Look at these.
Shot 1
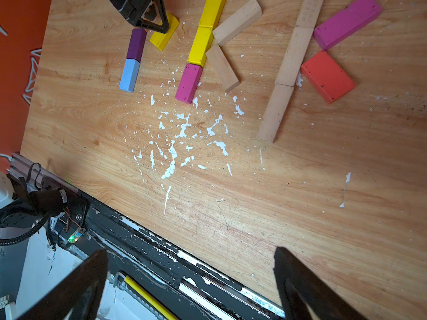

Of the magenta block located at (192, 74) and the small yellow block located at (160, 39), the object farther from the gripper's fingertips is the small yellow block.
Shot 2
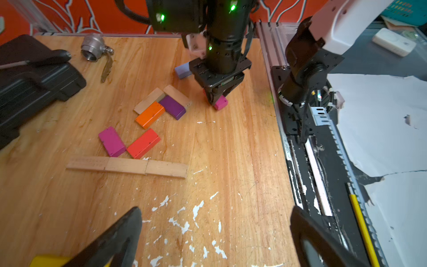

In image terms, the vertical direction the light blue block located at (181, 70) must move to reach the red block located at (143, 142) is down.
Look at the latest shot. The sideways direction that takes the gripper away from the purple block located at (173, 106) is right.
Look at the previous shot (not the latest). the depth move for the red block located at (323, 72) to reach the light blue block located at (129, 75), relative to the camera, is farther
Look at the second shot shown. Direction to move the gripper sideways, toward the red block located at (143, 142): left.
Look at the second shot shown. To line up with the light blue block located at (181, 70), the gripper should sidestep left.
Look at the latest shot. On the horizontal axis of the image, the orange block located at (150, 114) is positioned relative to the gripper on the left.
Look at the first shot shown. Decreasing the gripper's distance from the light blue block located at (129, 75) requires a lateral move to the left.
